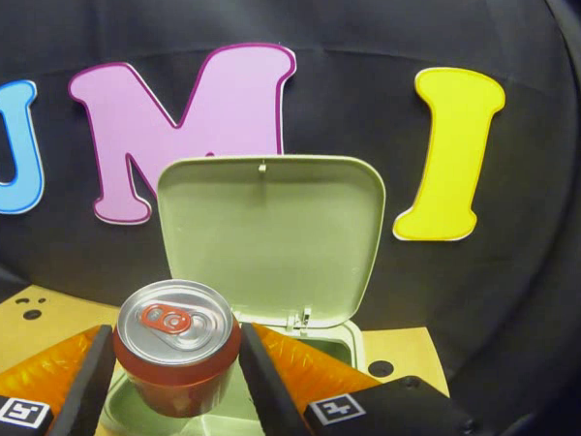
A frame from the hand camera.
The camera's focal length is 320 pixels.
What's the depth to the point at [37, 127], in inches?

The camera is 14.7 in from the point at [37, 127].

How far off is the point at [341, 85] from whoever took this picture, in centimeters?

I'd say 35.6 cm.

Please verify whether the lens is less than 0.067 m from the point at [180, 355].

No.

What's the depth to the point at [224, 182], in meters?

0.236 m.

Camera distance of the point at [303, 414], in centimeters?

7.9 cm.

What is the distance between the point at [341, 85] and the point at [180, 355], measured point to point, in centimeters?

Around 36.6 cm, point to point.

